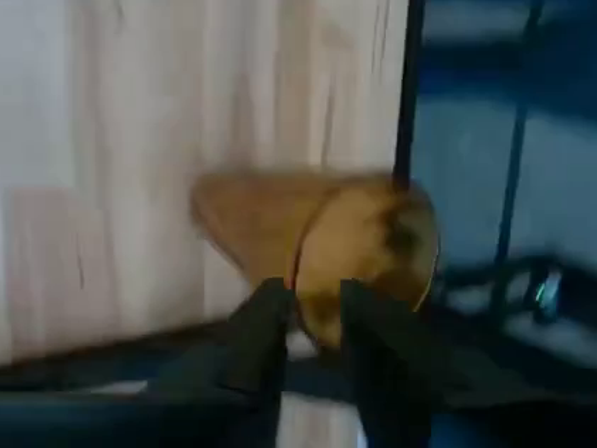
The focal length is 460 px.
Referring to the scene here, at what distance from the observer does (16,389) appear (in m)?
0.265

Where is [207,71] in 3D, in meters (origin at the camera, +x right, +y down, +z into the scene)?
(-0.063, -0.105, 0.313)

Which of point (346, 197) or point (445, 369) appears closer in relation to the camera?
point (445, 369)

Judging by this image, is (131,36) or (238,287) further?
(238,287)

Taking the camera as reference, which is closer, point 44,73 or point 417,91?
point 44,73

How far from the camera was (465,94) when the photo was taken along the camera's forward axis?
0.456 metres

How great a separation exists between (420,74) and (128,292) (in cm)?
31.2

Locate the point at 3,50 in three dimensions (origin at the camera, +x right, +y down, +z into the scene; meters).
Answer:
(-0.165, -0.097, 0.246)

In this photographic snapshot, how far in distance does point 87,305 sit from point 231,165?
5.56 inches

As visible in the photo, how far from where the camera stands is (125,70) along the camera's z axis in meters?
0.283

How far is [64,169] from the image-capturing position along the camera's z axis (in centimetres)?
27.8

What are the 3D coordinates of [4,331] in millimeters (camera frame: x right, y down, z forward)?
(-186, 68, 280)

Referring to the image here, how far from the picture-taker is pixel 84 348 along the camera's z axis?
1.020 feet

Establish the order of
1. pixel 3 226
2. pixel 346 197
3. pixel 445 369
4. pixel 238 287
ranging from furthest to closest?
1. pixel 238 287
2. pixel 3 226
3. pixel 346 197
4. pixel 445 369

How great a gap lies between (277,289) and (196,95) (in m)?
0.248

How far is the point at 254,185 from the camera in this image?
0.937 feet

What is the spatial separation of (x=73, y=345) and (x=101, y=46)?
19.8 cm

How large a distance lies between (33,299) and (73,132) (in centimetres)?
11.0

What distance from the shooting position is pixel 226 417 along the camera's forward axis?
41mm

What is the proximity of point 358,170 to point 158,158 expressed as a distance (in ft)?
0.585

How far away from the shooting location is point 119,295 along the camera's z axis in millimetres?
316

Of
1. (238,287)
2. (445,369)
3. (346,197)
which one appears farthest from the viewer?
(238,287)

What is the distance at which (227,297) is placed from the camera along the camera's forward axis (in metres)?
0.365
